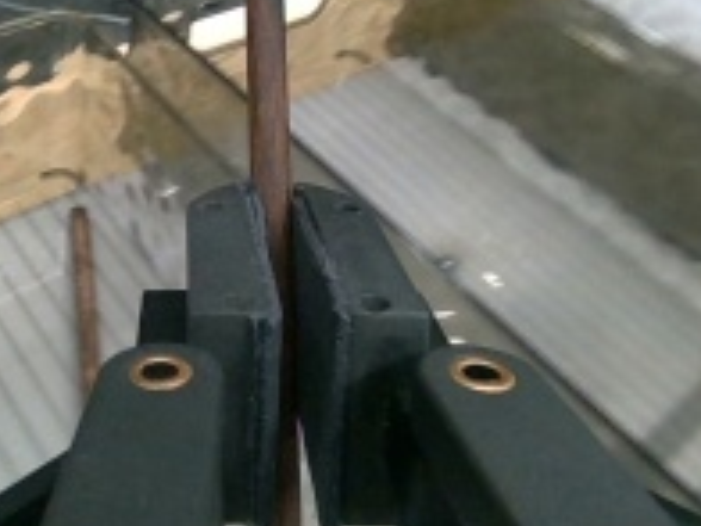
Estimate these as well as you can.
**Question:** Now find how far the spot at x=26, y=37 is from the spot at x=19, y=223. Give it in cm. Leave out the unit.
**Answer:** 7.3

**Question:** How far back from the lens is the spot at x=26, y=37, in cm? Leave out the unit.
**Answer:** 24.4

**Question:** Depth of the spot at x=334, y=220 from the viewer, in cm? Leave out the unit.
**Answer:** 9.5

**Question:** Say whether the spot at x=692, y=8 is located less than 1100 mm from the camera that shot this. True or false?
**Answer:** true

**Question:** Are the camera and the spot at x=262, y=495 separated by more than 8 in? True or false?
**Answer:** false

